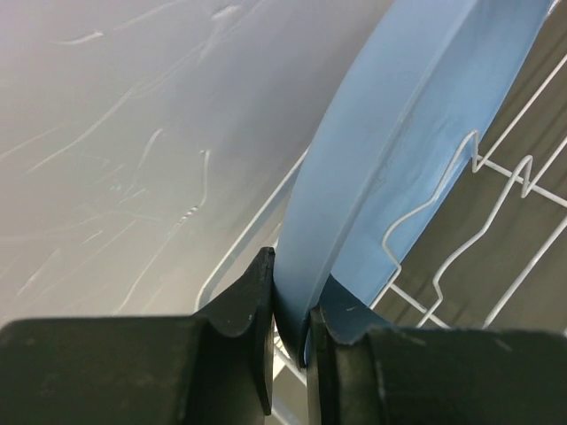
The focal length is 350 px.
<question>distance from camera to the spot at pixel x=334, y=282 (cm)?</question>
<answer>10.2</answer>
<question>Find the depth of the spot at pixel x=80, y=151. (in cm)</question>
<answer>12.4</answer>
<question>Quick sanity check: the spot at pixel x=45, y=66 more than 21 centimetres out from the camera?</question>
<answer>no</answer>
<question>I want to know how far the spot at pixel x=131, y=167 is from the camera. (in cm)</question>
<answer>14.5</answer>
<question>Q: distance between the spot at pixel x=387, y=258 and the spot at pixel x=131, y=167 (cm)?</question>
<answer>15.9</answer>
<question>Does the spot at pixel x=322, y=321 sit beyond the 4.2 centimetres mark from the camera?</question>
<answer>yes</answer>
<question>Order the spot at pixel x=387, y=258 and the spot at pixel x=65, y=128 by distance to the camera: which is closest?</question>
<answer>spot at pixel x=65, y=128</answer>
